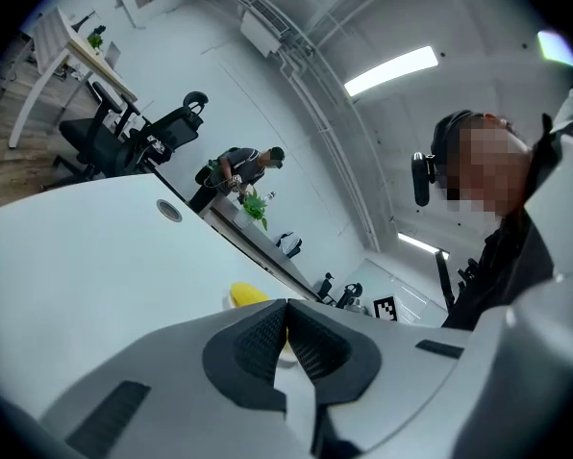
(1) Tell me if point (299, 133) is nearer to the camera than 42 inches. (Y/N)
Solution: N.
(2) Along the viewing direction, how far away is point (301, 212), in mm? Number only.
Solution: 3166
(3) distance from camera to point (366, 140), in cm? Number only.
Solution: 245.6
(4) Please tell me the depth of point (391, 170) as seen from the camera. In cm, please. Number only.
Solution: 279.8
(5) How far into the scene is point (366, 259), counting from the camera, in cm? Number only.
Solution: 427.7
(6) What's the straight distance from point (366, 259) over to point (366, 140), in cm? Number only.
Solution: 342.9
